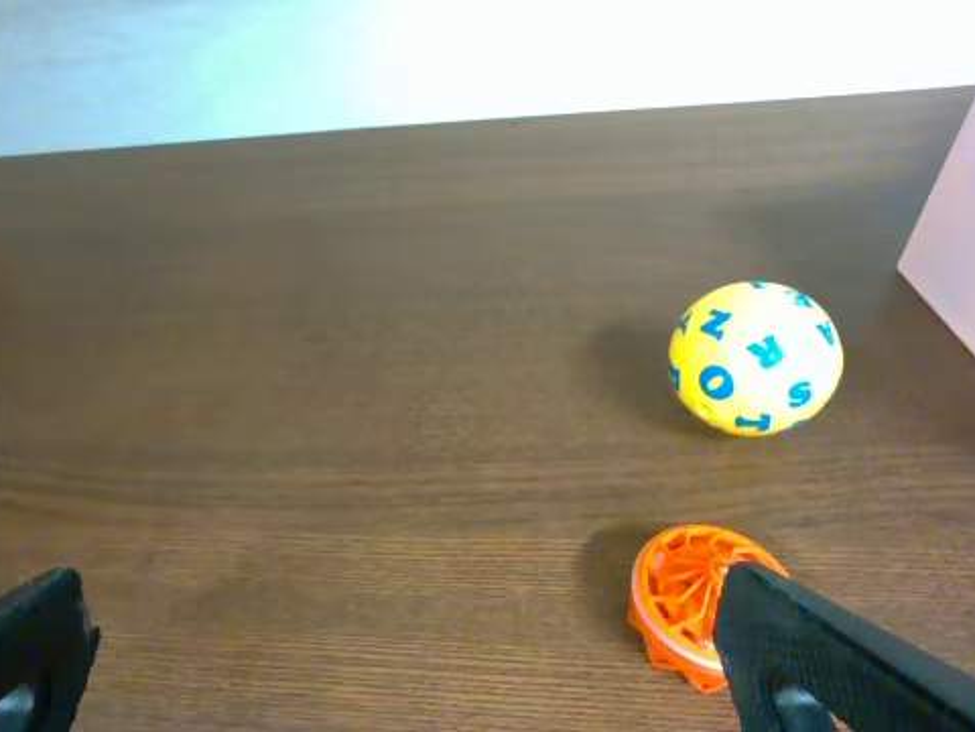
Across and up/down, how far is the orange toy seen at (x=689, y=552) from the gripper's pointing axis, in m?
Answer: The sideways and vertical offset from the gripper's axis to the orange toy seen at (x=689, y=552) is 0.096 m right and 0.085 m down.
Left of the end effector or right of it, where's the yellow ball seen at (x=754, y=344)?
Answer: For the yellow ball seen at (x=754, y=344), it's right.
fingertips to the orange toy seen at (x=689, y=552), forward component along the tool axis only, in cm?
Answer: 10.6 cm ahead.
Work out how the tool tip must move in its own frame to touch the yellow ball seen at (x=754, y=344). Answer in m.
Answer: The gripper should go 0.133 m right, 0.031 m down and 0.161 m forward.
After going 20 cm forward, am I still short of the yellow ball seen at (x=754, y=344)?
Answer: no
